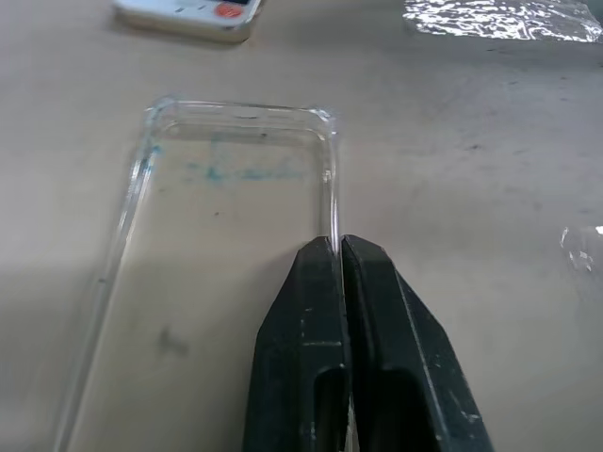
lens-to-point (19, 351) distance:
0.085 m
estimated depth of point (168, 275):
0.097 m
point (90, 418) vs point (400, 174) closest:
point (90, 418)
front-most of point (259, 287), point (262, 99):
point (259, 287)
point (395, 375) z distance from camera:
0.057 m
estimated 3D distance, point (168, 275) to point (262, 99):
0.071 m
